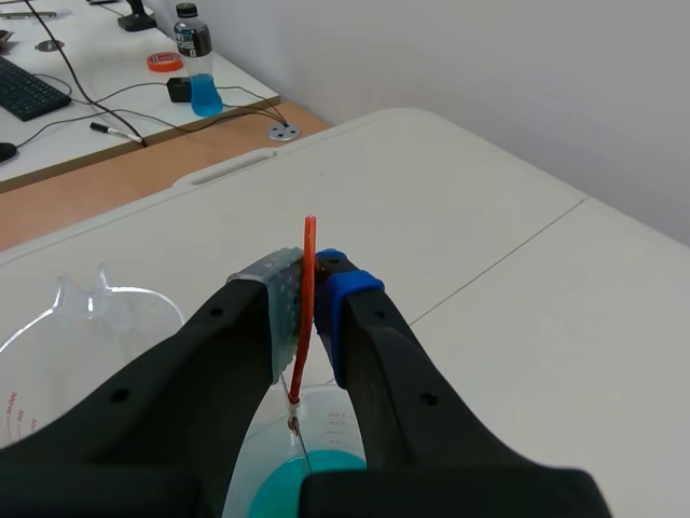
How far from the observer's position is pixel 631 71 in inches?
18.54

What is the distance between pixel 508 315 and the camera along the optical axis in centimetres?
33.9

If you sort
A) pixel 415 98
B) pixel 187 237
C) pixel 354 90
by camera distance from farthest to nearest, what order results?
pixel 354 90, pixel 415 98, pixel 187 237

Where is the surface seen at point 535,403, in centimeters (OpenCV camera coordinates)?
(12.7, 10.1, 28.8)

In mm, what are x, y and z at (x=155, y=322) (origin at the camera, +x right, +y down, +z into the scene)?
(-111, 38, 239)

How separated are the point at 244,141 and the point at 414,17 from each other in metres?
0.43

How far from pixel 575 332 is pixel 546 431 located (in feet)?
0.30

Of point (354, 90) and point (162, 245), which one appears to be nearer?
point (162, 245)

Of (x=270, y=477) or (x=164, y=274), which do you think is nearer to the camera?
(x=270, y=477)

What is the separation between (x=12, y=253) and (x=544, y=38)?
2.054ft

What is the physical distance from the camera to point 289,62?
973 mm

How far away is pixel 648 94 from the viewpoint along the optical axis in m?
0.47

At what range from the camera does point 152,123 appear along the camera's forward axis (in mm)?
923

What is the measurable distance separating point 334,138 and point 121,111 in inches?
27.73

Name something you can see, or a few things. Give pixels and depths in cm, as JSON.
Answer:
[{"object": "blue solution", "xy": [287, 489], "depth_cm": 22.0}]

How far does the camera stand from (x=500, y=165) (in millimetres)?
488

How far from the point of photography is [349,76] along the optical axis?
840 mm

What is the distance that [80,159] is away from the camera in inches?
32.63
